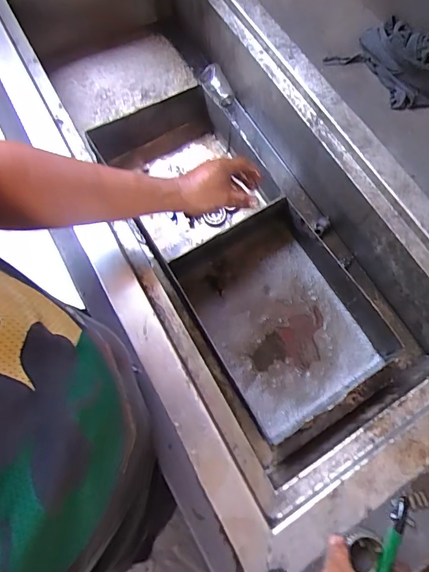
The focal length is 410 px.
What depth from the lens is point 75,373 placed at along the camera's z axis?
1.227ft

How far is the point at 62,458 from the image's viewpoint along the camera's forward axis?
1.094 ft

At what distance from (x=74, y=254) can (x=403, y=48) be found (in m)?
0.684

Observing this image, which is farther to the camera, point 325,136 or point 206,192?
point 325,136

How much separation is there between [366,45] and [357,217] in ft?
1.127

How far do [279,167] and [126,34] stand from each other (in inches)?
23.16

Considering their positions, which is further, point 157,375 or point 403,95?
point 403,95

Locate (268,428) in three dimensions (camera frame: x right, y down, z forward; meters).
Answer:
(0.098, 0.243, 0.754)

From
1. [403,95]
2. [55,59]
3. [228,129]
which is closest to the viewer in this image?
[403,95]

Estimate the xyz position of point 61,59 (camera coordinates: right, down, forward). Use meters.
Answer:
(-0.383, -0.572, 1.008)

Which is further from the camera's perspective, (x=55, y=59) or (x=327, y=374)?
(x=55, y=59)

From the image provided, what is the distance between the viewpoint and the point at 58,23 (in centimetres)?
93.3

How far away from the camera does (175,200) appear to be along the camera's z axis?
58.0cm

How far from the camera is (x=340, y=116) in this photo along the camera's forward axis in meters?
0.712

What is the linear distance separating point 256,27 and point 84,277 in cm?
60.5

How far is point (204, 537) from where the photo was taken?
55.3 centimetres

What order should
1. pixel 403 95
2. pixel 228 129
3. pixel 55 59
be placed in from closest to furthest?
pixel 403 95, pixel 228 129, pixel 55 59

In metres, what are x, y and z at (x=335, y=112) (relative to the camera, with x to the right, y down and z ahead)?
(0.224, -0.320, 0.716)

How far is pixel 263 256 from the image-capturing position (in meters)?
0.835

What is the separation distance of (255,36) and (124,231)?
1.593ft

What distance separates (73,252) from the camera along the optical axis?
0.655 metres

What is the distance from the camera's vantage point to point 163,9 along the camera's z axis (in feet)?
3.307

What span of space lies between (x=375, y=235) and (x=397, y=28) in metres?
0.392
